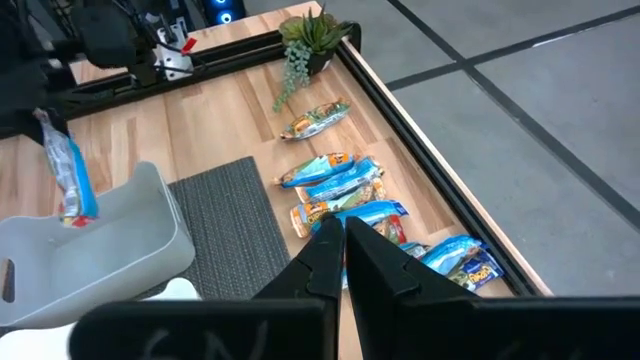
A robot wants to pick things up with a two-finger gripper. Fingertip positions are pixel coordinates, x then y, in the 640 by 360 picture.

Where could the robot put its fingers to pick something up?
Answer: [[308, 106], [327, 140]]

